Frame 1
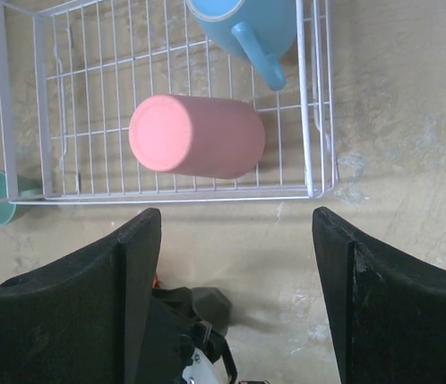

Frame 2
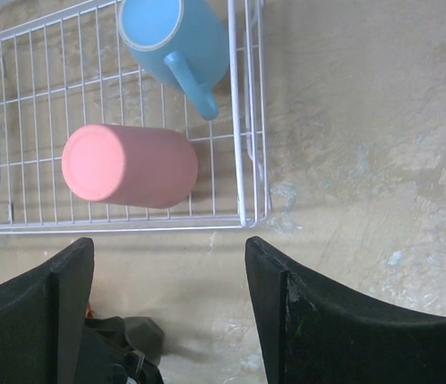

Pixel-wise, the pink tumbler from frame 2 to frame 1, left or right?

right

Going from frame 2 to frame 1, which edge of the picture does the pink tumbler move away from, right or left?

left

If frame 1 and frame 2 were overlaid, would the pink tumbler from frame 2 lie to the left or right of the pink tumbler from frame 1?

left

